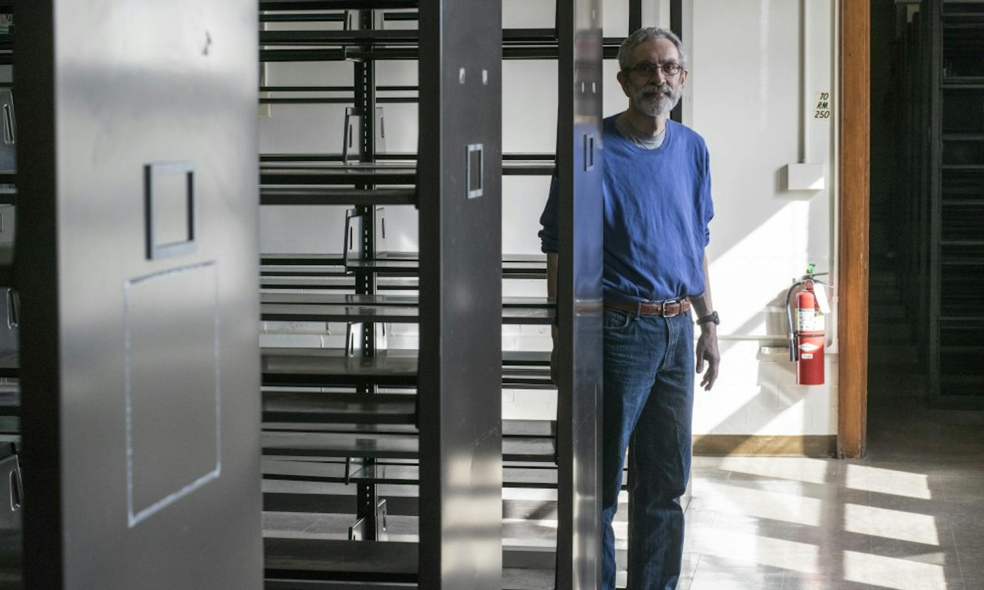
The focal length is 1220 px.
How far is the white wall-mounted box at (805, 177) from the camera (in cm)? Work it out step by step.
Endpoints: (786, 177), (825, 177)
True size ~ 19.1 cm
Size in the image = 825 - 786 = 39 px
Distance from the camera = focal length * true size / size in the image = 1220 * 19.1 / 39 = 597.5 cm
